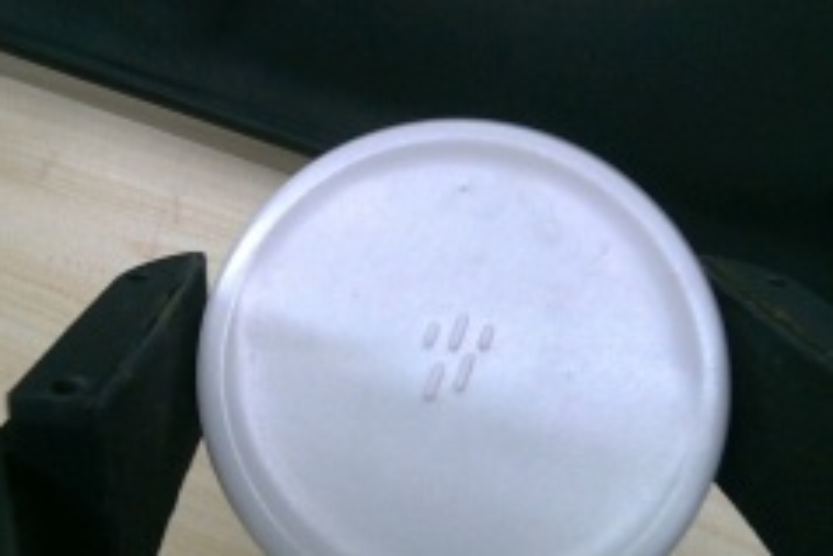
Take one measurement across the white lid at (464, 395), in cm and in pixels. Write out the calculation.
Actual size: about 5.2 cm
Edges: (201, 395), (726, 395)
Size in pixels = 726 - 201 = 525 px
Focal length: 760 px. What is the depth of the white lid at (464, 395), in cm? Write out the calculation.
Depth = focal length * actual size / size in pixels = 760 * 5.2 / 525 = 7.5 cm
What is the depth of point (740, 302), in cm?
8.1
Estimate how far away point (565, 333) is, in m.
0.075
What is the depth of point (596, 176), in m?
0.081
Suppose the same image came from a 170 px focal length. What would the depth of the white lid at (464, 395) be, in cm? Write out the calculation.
Depth = focal length * actual size / size in pixels = 170 * 5.2 / 525 = 1.7 cm
